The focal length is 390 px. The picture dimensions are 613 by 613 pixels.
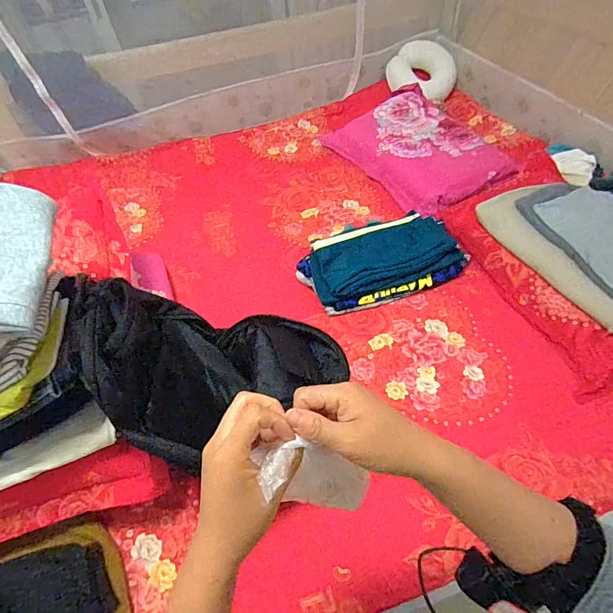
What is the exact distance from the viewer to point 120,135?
1557 mm

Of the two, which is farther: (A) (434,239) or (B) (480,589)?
(A) (434,239)

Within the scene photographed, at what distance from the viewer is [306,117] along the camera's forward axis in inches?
66.53

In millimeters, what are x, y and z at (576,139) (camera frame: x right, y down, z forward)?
(886, -549, 1272)

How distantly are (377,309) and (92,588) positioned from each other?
33.00 inches

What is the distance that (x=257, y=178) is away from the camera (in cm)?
149.6

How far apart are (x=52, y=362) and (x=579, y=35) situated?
74.14 inches

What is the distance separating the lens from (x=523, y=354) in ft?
3.185

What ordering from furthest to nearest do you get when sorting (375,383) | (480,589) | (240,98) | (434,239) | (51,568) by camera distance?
(240,98)
(434,239)
(375,383)
(51,568)
(480,589)

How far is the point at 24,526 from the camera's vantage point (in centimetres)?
69.0

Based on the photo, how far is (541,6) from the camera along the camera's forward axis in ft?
4.952

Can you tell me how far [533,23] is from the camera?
1555mm

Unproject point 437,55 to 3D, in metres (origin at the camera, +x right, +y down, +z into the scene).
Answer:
(0.537, -1.031, 1.588)

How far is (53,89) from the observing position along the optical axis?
136.6cm

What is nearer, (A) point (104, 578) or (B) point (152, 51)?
(A) point (104, 578)

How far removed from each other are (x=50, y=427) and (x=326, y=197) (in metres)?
1.087

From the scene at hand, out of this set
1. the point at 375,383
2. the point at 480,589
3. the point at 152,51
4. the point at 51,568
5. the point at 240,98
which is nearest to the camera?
the point at 480,589

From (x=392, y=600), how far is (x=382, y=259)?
78.1cm

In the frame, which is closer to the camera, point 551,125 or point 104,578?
point 104,578

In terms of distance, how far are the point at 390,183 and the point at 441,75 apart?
0.620 m

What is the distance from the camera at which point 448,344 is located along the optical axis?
3.215 feet

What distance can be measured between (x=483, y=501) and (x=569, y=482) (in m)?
0.651

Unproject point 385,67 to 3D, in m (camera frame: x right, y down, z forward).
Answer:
(0.325, -0.979, 1.586)
